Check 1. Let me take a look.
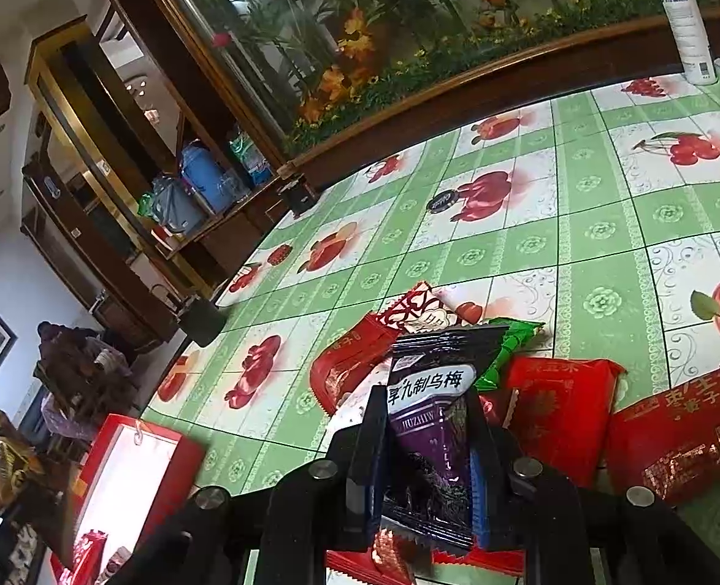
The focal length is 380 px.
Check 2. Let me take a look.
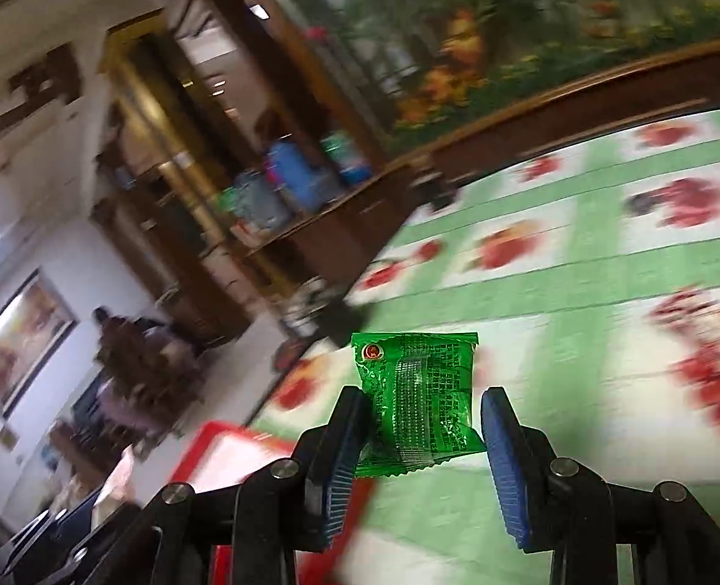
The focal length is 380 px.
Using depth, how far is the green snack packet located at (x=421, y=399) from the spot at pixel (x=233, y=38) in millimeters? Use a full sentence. The straight-line distance between the green snack packet located at (x=421, y=399) and the spot at pixel (x=233, y=38) is 1792 millimeters.
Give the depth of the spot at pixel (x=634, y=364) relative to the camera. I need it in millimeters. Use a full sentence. The estimated depth of the spot at pixel (x=634, y=364) from the camera is 177 millimeters.
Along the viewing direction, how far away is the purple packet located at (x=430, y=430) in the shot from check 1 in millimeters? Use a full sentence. Seen from the camera, the purple packet located at (x=430, y=430) in the shot from check 1 lies at a depth of 83 millimeters.
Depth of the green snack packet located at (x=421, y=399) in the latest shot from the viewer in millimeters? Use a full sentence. Seen from the camera, the green snack packet located at (x=421, y=399) in the latest shot lies at a depth of 121 millimeters.
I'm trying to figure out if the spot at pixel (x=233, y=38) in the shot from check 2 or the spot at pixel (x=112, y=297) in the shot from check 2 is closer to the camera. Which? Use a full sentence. Comparing the spot at pixel (x=233, y=38) in the shot from check 2 and the spot at pixel (x=112, y=297) in the shot from check 2, the smaller distance from the camera belongs to the spot at pixel (x=233, y=38) in the shot from check 2.
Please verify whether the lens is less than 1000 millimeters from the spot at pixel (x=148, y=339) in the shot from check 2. Nope
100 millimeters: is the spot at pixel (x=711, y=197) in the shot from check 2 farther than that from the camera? Yep
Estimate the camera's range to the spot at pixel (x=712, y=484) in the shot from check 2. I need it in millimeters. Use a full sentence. The range from the camera to the spot at pixel (x=712, y=484) in the shot from check 2 is 95 millimeters.
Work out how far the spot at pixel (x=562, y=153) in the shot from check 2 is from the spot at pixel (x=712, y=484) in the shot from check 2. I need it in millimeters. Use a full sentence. The spot at pixel (x=562, y=153) in the shot from check 2 and the spot at pixel (x=712, y=484) in the shot from check 2 are 504 millimeters apart.
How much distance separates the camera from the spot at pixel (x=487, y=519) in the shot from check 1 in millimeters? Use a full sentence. The estimated depth of the spot at pixel (x=487, y=519) in the shot from check 1 from the camera is 59 millimeters.
